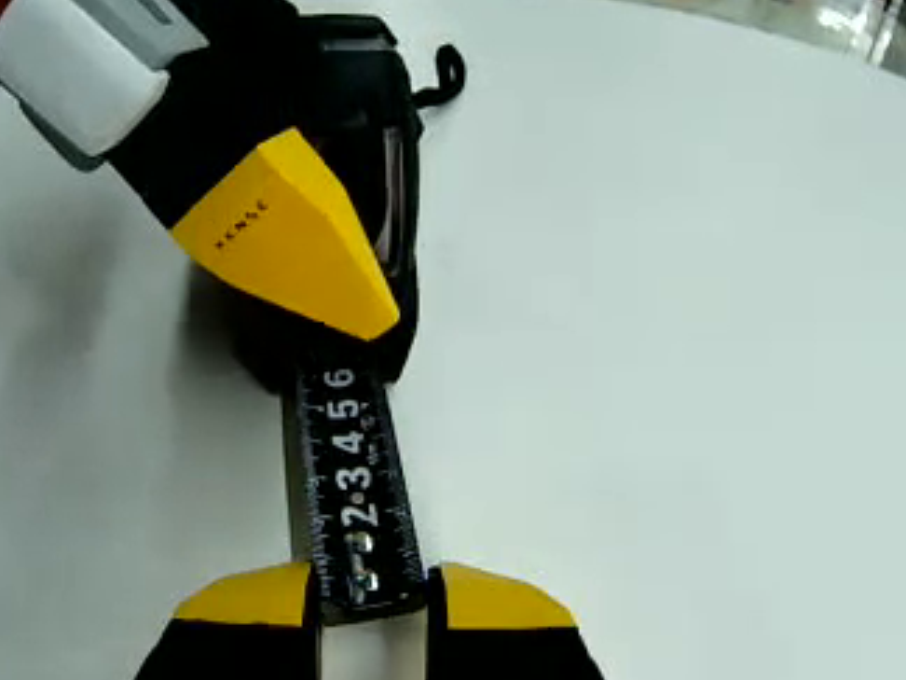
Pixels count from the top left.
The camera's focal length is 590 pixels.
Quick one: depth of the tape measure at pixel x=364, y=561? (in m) Approx. 0.111 m
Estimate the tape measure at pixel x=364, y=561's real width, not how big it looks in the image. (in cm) Approx. 2.2 cm
